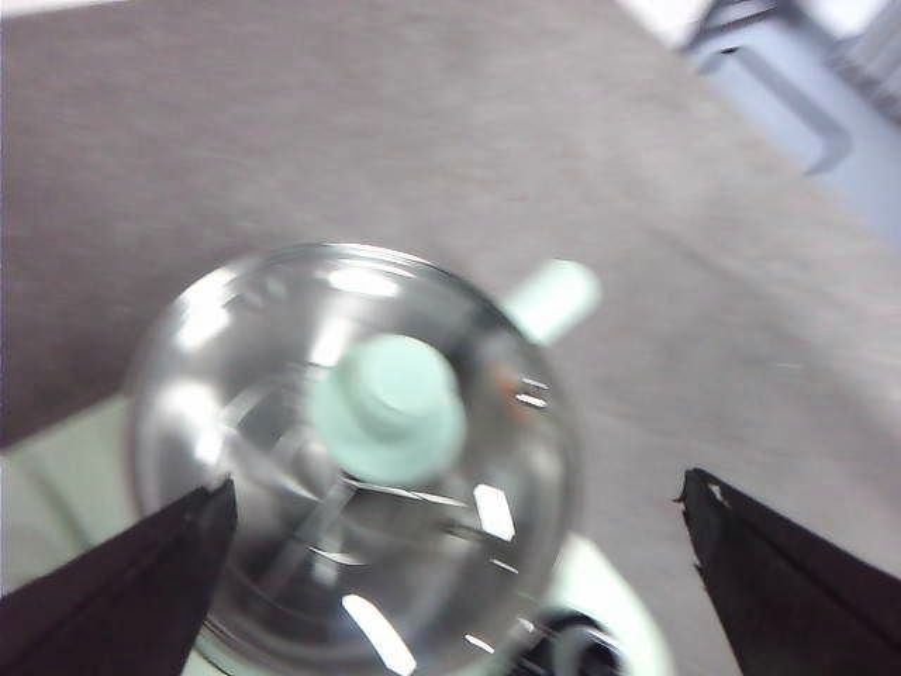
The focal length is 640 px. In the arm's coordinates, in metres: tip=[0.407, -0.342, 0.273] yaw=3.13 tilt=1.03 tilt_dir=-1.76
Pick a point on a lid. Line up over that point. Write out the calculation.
Lid: at (314, 337)
Spot straight below the gripper: (372, 620)
Error right in the image ≈ -0.032 m
Error up in the image ≈ 0.098 m
Image right, in the arm's axes = (cos(yaw), sin(yaw)) = (cos(3.13), sin(3.13)) = (-1.000, 0.012)
Image up, in the arm's axes = (-sin(yaw), cos(yaw)) = (-0.012, -1.000)
Move = error right * image right + error up * image up = -0.032 * (-1.000, 0.012) + 0.098 * (-0.012, -1.000) = (0.031, -0.098) m
Goal = tip + move = (0.407, -0.342) + (0.031, -0.098) = (0.438, -0.440) m
Distance to move = sqrt(0.031^2 + (-0.098)^2) = 0.103 m
Lined up to begin with (within 0.02 m)? 0.103 >= 0.02, so no
